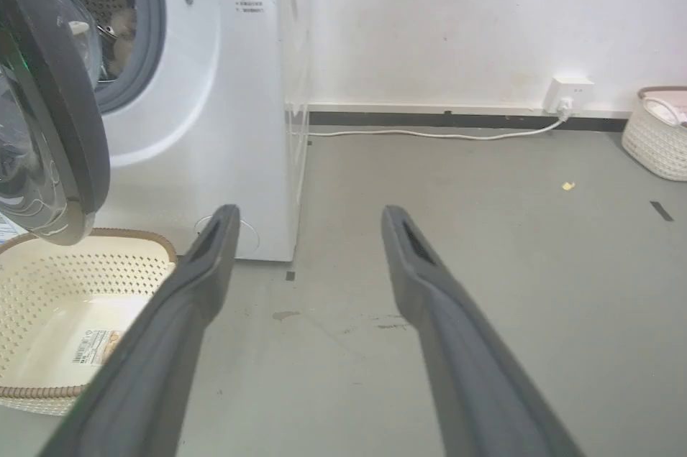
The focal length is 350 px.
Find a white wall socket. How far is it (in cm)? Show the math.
Pixel: (573, 88)
Edge pixels: (546, 94), (590, 97)
Span in pixels = √((590 - 546)² + (97 - 94)²) = 44 px
Real span ≈ 11.2 cm
Depth = focal length · real span / span in pixels = 350 · 11.2 / 44 = 89.1 cm
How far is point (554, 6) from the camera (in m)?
0.808
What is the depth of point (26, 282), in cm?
56.4
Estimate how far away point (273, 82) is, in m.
0.418
